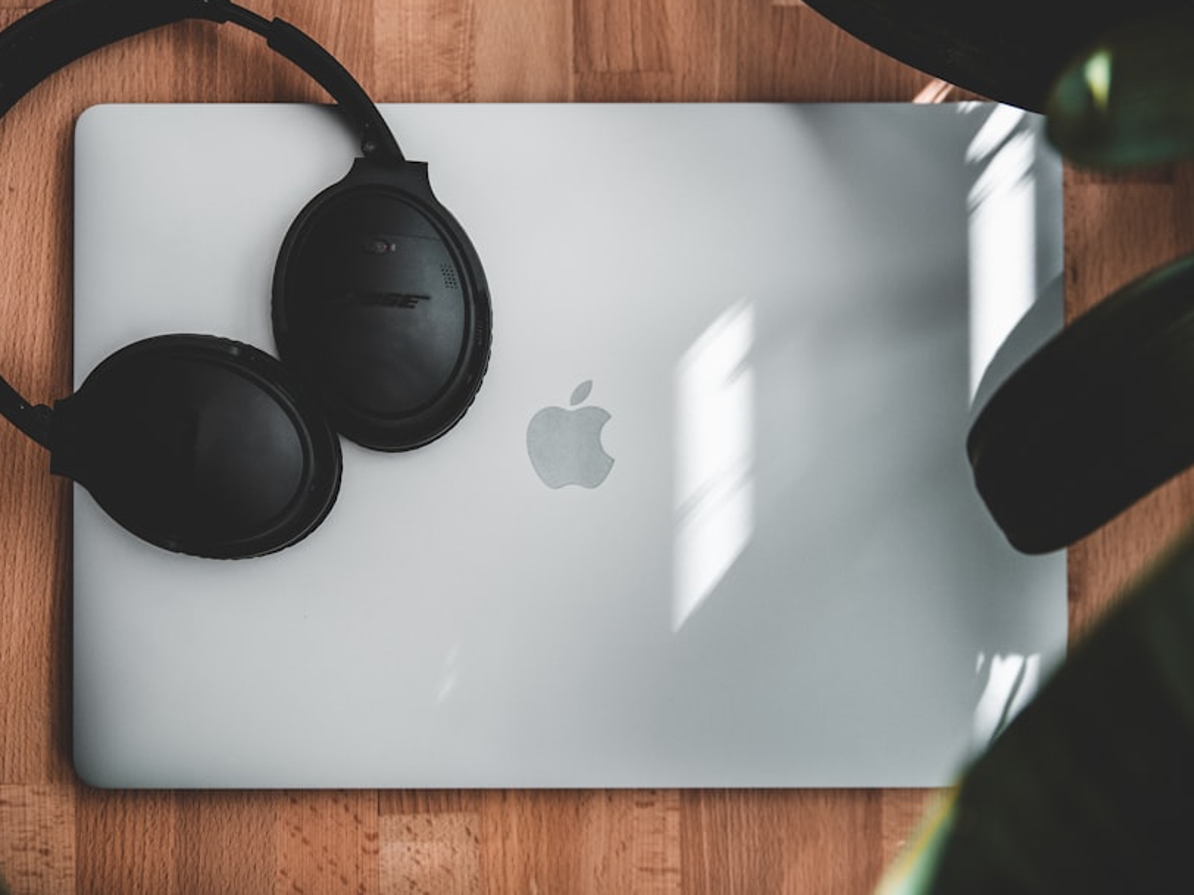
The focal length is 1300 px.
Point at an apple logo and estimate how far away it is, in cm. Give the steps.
Location: (569, 443)
Edge pixels: (568, 485), (577, 385)
Size in pixels = √((577 − 568)² + (485 − 385)²) = 100 px
Physical size ≈ 3.5 cm
Distance from the camera = focal length × physical size ÷ size in pixels = 1300 × 3.5 ÷ 100 = 45.5 cm
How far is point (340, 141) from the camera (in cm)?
46.2
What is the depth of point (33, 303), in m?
0.479
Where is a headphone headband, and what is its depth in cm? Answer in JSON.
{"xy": [36, 65], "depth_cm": 46.7}
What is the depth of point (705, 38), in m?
0.475
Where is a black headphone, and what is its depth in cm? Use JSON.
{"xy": [216, 391], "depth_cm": 43.2}
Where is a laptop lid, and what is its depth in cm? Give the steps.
Location: (594, 456)
Edge pixels: (80, 537), (1057, 316)
Size in pixels = √((1057 − 80)² + (537 − 316)²) = 1002 px
Physical size ≈ 35.1 cm
Distance from the camera = focal length × physical size ÷ size in pixels = 1300 × 35.1 ÷ 1002 = 45.5 cm
